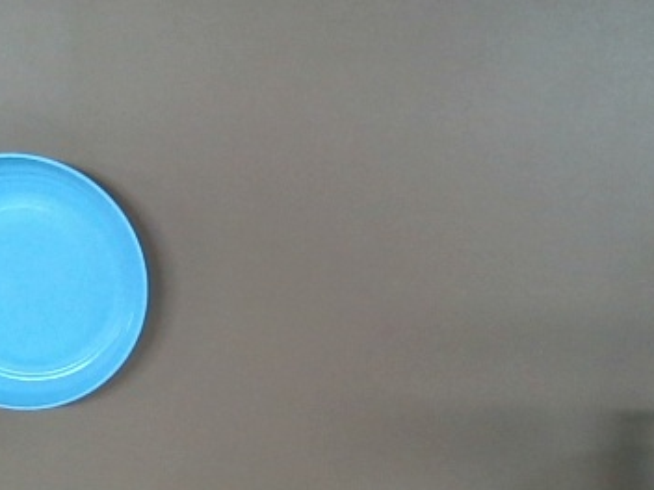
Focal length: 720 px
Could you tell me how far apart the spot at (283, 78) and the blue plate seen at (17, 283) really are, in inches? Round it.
The segment joining the spot at (283, 78) and the blue plate seen at (17, 283) has a length of 10 inches.
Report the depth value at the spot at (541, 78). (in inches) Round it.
Looking through the camera, the spot at (541, 78) is about 22 inches away.
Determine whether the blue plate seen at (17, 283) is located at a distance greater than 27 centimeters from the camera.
yes
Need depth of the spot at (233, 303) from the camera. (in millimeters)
The spot at (233, 303) lies at roughly 561 millimeters from the camera.
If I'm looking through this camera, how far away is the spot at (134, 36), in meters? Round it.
The spot at (134, 36) appears at a camera distance of 0.52 meters.
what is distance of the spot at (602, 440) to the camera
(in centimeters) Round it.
From where the picture was taken, the spot at (602, 440) is about 61 centimeters away.
